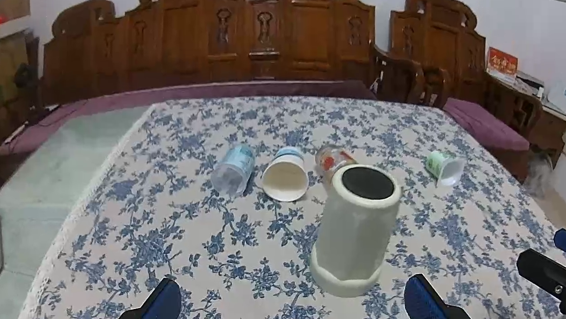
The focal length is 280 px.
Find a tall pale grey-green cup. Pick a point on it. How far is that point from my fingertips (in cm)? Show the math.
Where the fingertips would meet: pixel (292, 273), depth ≈ 13.1 cm
Tall pale grey-green cup: pixel (355, 237), depth ≈ 25.8 cm
Ahead = object depth - fingertip depth = 25.8 - 13.1 = 12.7 cm
Right of the fingertips ≈ 5.9 cm
Down from the fingertips ≈ 0.0 cm
Straight-line distance = √(ahead² + right² + down²) = √(12.7² + 5.9² + 0.0²) = 14.0 cm
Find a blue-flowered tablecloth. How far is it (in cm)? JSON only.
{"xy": [185, 255], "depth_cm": 34.6}
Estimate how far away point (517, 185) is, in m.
0.53
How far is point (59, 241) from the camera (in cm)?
33.5
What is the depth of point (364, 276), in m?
0.29
